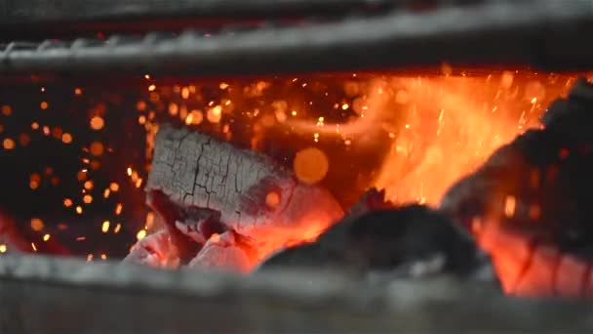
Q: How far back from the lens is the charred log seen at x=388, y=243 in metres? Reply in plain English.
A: The depth of the charred log seen at x=388, y=243 is 0.560m.
